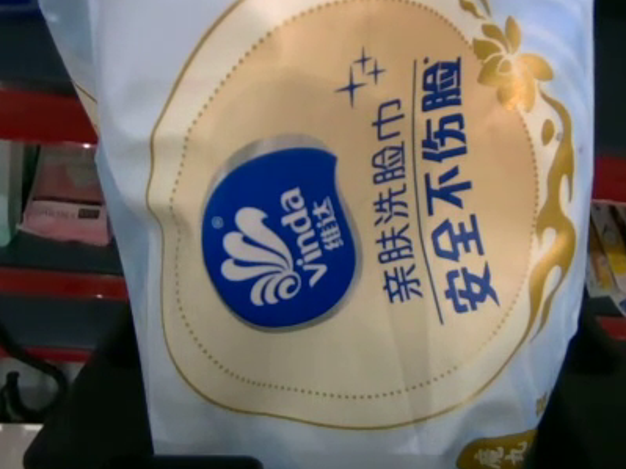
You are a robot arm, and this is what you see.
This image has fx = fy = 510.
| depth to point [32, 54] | 33.2cm. |
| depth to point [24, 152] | 69.8cm. |
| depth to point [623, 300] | 81.2cm. |
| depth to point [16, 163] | 68.1cm. |
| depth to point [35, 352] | 101.6cm. |
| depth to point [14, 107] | 32.9cm. |
